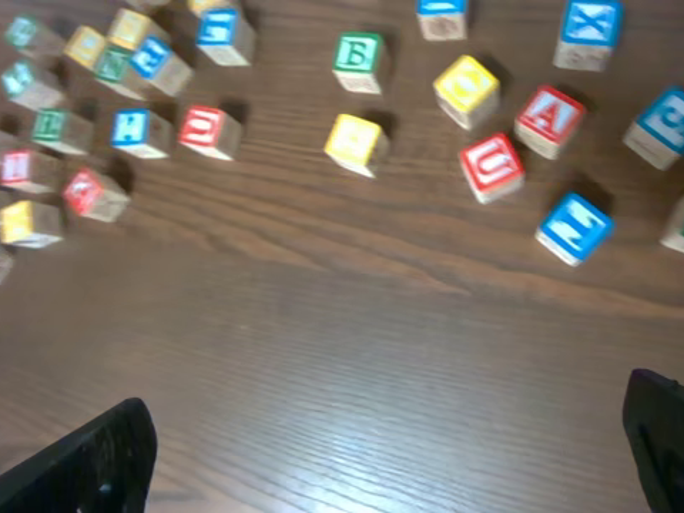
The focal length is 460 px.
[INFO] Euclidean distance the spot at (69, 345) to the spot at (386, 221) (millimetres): 291
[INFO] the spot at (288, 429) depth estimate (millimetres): 332
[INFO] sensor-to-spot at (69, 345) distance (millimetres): 405
